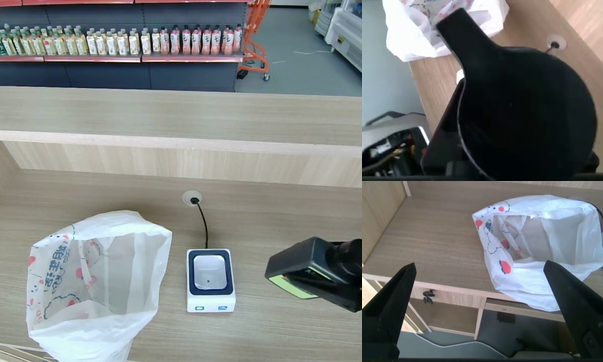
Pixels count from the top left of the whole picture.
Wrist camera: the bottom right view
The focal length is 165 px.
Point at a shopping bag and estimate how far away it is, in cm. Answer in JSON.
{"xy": [539, 246], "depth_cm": 44.9}
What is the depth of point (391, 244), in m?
0.460
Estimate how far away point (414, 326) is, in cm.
86.5
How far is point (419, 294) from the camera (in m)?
0.481
